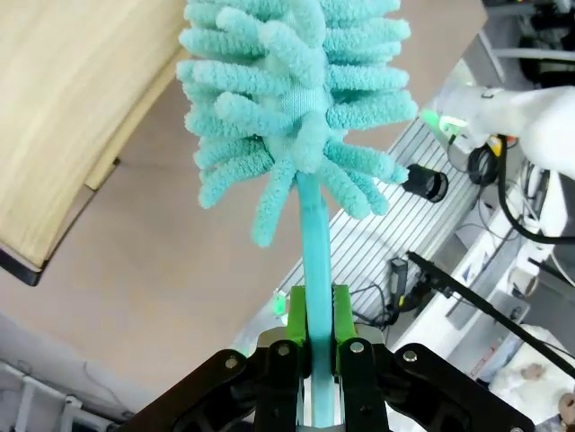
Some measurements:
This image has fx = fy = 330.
What depth would a depth sensor at the camera report for pixel 360,258, in inches? 34.4 inches
closer one? pixel 86,409 / pixel 143,352 pixel 143,352
depth from camera for pixel 26,104
Use inches. 10.0 inches
Give the depth of pixel 151,181 relative to the camera. Use inches. 19.2 inches
pixel 229,331 vs pixel 186,263, which is further away pixel 229,331
